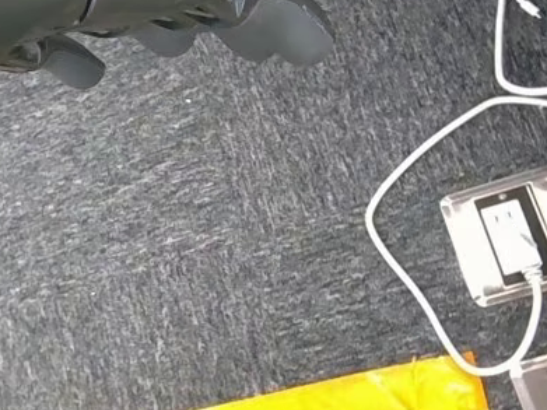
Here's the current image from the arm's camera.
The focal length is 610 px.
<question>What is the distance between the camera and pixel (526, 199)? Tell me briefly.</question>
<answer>The depth of pixel (526, 199) is 20.1 inches.</answer>
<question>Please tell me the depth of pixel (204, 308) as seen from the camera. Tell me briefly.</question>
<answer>Looking through the camera, pixel (204, 308) is about 20.2 inches away.</answer>
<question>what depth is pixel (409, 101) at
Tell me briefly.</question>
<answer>The image puts pixel (409, 101) at a depth of 21.8 inches.</answer>
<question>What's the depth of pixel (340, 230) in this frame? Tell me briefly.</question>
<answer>The z-distance from the camera to pixel (340, 230) is 20.8 inches.</answer>
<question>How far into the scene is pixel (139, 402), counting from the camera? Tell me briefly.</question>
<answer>The camera sees pixel (139, 402) at a depth of 19.6 inches.</answer>
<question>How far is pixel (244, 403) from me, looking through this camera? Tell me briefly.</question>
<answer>The depth of pixel (244, 403) is 19.6 inches.</answer>
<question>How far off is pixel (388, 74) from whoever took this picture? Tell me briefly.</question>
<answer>The image puts pixel (388, 74) at a depth of 22.0 inches.</answer>
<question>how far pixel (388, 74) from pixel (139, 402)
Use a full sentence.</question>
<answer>Measured point to point, pixel (388, 74) and pixel (139, 402) are 14.1 inches apart.</answer>
